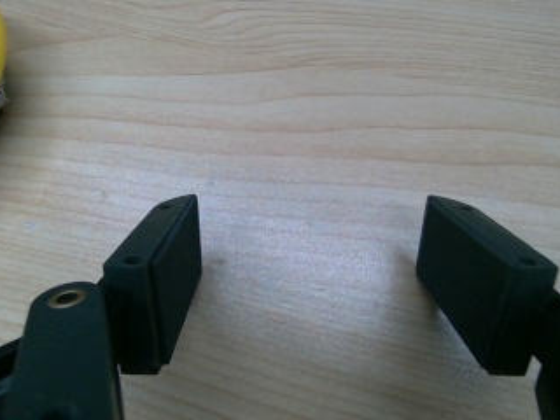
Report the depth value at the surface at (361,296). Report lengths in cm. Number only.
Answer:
10.6
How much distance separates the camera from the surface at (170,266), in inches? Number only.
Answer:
2.8
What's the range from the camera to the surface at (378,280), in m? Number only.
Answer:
0.108
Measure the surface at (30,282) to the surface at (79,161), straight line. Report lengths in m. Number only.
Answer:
0.042
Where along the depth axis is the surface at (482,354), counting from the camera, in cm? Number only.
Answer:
7.0
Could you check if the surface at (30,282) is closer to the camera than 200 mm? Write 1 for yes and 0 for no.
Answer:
1
